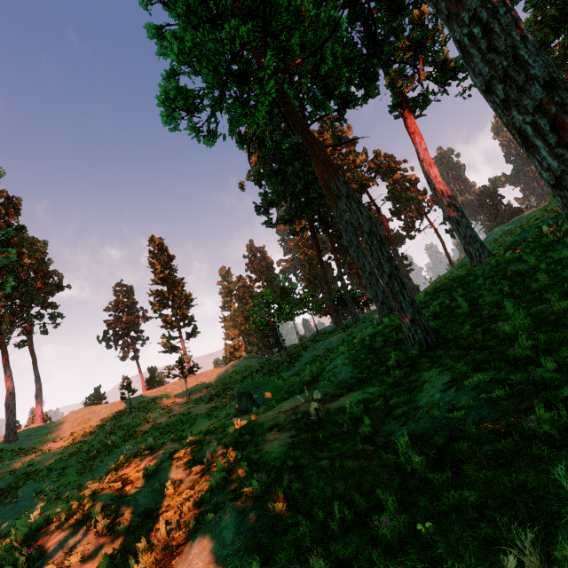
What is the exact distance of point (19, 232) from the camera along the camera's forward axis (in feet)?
117

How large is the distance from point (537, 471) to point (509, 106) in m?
6.64

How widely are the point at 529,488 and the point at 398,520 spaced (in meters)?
1.48

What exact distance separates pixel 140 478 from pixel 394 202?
203ft

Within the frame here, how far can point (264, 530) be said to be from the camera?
14.9ft

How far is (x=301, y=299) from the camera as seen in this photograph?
49.8m

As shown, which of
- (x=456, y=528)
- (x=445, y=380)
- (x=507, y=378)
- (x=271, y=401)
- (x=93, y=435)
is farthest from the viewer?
(x=93, y=435)

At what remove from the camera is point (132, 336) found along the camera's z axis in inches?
2031

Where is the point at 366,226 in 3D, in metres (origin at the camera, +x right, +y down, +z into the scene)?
(2.53, -1.75, 8.66)

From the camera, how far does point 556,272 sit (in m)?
7.79

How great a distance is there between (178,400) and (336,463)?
31.2 m

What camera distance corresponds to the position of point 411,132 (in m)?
19.0

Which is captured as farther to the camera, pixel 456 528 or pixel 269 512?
pixel 269 512

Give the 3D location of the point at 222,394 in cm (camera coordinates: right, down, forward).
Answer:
(-566, 1013, 2605)

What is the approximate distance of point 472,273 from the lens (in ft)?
40.1

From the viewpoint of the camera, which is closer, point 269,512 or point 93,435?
point 269,512

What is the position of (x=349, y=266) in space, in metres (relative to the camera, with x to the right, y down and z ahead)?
(13.37, -3.55, 58.22)

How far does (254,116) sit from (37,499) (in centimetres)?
2305

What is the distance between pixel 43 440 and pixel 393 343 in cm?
3679

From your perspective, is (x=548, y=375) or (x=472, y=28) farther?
(x=472, y=28)

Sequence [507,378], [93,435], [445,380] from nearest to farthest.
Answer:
[507,378] < [445,380] < [93,435]

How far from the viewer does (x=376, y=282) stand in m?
19.1

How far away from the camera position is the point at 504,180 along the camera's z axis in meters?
76.3
